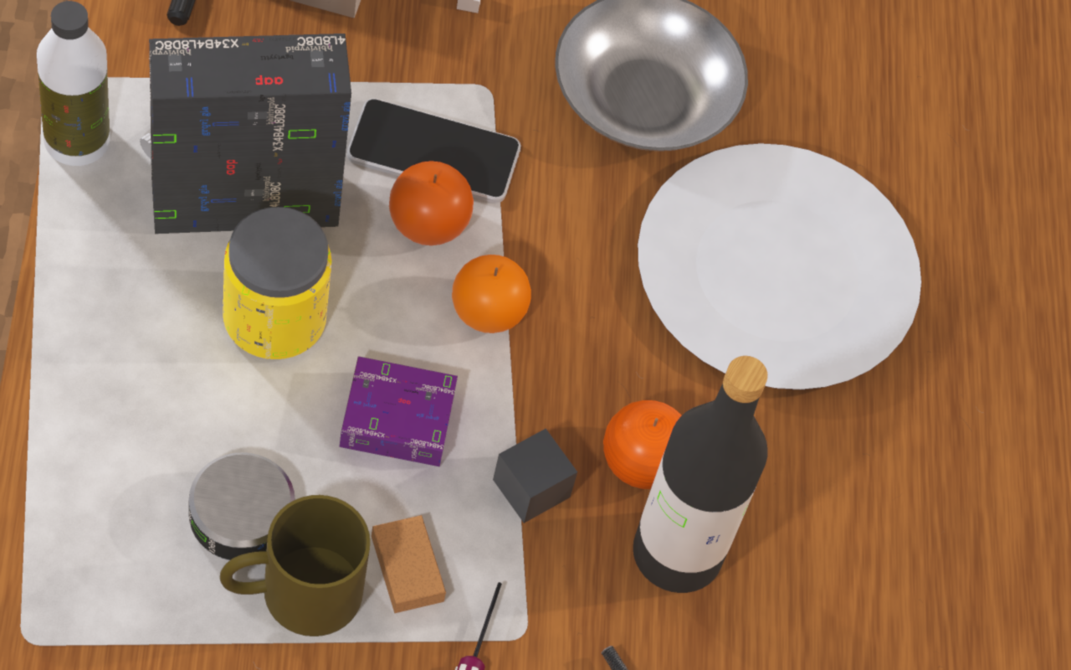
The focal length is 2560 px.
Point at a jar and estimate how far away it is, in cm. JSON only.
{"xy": [276, 283], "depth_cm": 206.4}
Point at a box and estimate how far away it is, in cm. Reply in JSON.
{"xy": [408, 564], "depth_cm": 205.7}
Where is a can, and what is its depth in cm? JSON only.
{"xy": [237, 503], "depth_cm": 204.9}
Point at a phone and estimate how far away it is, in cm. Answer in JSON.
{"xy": [433, 140], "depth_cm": 228.1}
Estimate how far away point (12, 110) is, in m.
3.240
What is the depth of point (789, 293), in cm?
225.1
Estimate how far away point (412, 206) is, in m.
2.183
